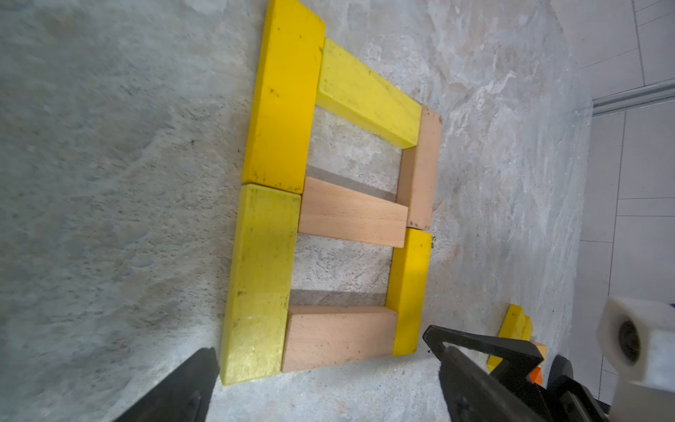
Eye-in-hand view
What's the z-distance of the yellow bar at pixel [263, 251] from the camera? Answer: Close to 11.4 cm.
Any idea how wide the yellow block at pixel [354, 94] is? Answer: That'd be about 3.3 cm.
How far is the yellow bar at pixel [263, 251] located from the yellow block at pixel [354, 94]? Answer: 10.0 cm or so.
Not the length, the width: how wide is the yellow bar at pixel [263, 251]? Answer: About 2.9 cm, judging by the image.
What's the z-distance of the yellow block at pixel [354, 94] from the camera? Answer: It's 14.0 cm away.
